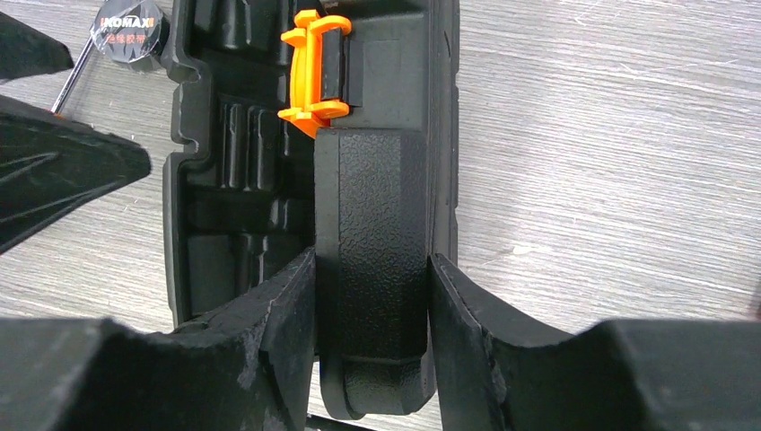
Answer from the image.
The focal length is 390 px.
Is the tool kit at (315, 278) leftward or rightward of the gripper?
left
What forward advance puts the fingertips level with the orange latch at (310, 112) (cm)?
2.4
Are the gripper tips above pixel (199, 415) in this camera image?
Yes.
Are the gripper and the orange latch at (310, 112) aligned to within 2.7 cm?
No.
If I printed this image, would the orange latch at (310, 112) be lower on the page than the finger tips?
No.
